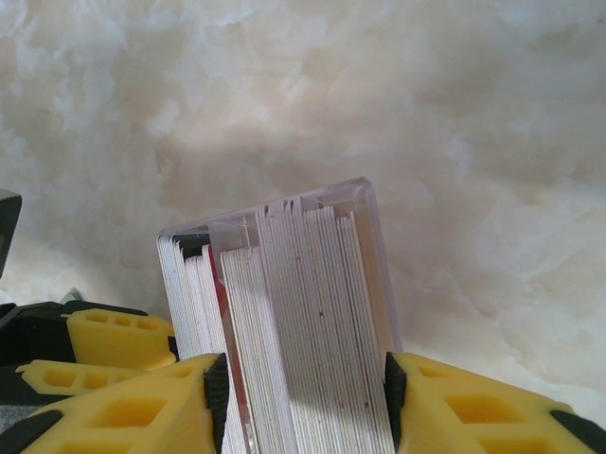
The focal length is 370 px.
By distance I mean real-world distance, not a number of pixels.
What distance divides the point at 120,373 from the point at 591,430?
0.147m

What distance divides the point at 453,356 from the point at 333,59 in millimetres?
145

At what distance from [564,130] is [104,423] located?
173mm

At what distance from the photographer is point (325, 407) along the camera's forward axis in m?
0.109

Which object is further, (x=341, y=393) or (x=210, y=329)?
(x=210, y=329)

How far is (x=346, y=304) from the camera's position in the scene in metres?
0.106

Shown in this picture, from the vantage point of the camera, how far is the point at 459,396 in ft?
0.230

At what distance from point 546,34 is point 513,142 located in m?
0.042

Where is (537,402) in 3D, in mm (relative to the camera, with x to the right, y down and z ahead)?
(42, 31, 66)

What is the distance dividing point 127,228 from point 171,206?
0.037m

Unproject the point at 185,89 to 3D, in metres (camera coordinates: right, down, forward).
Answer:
(-0.066, -0.079, 0.206)

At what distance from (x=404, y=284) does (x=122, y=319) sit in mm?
142

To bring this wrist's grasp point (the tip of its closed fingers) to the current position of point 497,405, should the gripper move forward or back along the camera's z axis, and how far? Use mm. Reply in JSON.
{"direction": "back", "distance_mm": 25}

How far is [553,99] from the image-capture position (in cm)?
14.3

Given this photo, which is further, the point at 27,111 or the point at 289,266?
the point at 27,111

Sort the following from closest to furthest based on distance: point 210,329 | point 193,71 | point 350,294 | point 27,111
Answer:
point 350,294 < point 210,329 < point 193,71 < point 27,111

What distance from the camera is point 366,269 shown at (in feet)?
0.335

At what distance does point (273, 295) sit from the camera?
0.116 metres

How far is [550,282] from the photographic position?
14.7 centimetres

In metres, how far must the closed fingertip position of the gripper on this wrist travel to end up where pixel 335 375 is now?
0.018

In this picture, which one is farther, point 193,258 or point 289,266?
point 193,258

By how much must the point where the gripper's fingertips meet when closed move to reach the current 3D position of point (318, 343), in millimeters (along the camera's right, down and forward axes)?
(4, -2, 17)

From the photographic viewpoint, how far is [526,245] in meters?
0.149

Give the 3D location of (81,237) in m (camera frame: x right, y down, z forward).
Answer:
(-0.146, 0.004, 0.244)

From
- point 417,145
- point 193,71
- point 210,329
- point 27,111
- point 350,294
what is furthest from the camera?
point 27,111

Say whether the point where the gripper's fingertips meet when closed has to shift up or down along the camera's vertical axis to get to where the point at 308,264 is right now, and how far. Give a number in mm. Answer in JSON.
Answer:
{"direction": "up", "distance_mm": 26}

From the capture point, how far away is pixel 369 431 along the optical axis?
0.102m
